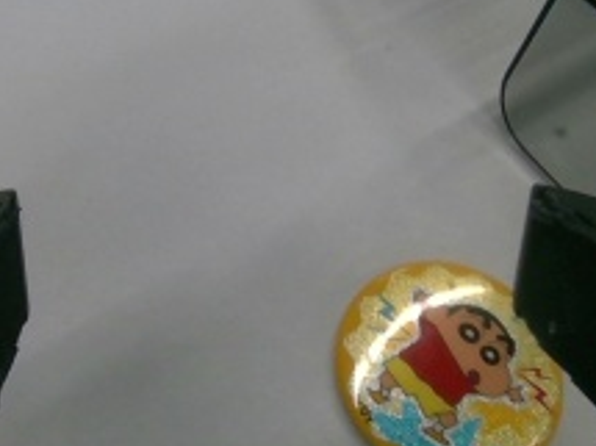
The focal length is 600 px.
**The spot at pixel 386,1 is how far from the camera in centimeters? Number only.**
18

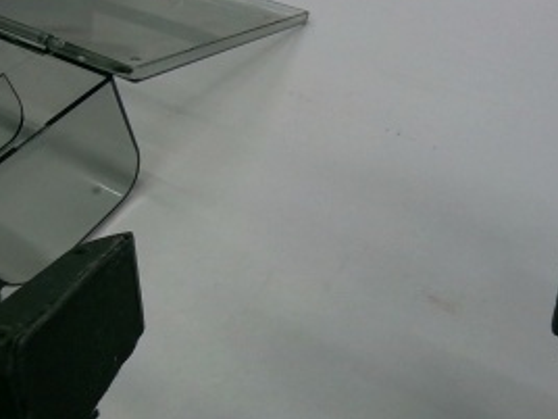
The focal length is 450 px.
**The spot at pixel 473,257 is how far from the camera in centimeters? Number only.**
14

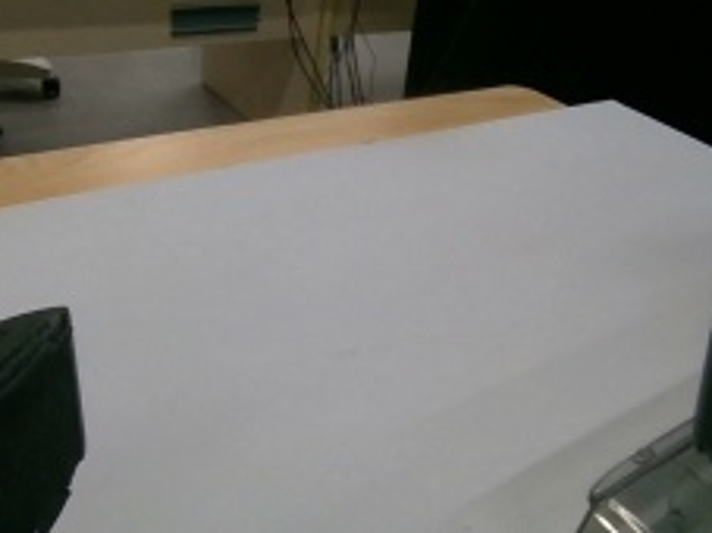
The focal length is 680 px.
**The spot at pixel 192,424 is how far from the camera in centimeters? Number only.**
25

